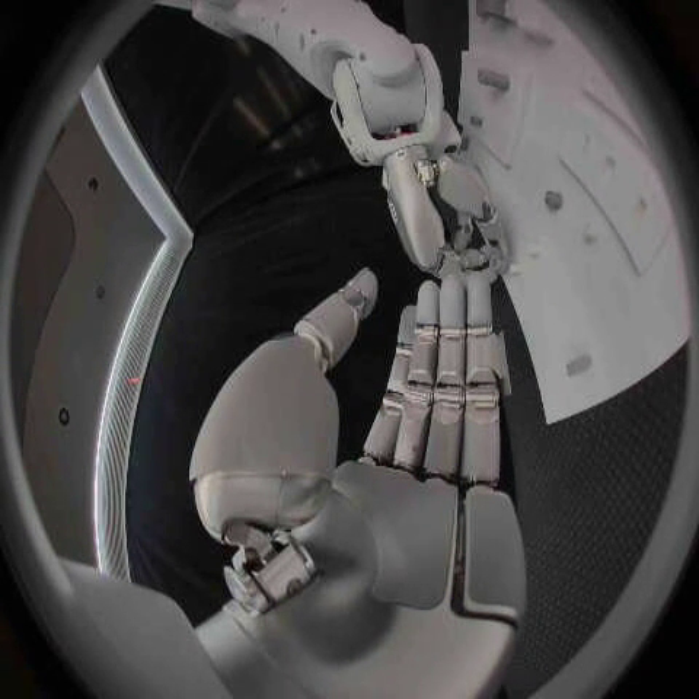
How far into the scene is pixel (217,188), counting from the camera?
Roughly 111.4 cm
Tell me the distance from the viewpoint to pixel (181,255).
Roughly 127.8 cm
